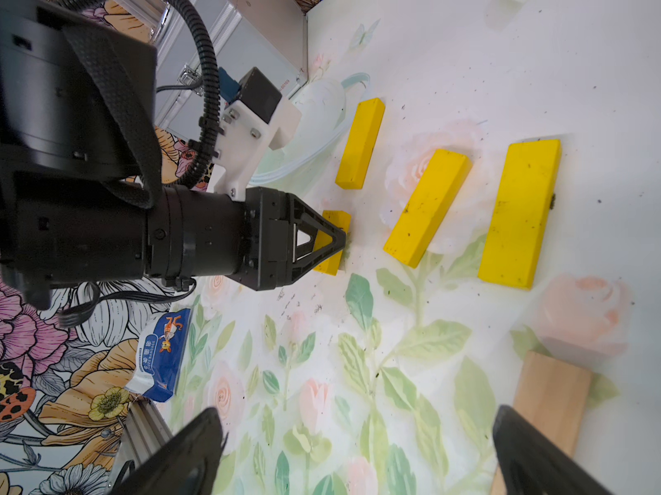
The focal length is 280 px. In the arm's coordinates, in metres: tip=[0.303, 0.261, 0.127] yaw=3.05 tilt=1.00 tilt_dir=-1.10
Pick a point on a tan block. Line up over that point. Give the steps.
Tan block: pixel (546, 398)
Where the gripper would land: (475, 389)
Error right in the image ≈ 0.041 m
Error up in the image ≈ -0.001 m
Image right, in the arm's axes = (cos(yaw), sin(yaw)) = (cos(3.05), sin(3.05)) = (-0.996, 0.091)
Image up, in the arm's axes = (-sin(yaw), cos(yaw)) = (-0.091, -0.996)
Move = error right · image right + error up · image up = 0.041 · (-0.996, 0.091) + (-0.001) · (-0.091, -0.996) = (-0.041, 0.005) m
Target = tip + move = (0.303, 0.261) + (-0.041, 0.005) = (0.262, 0.266) m
Distance to move = √((-0.041)² + 0.005²) = 0.041 m
Lined up before the move (within 0.02 m)? 0.041 ≥ 0.02, so no
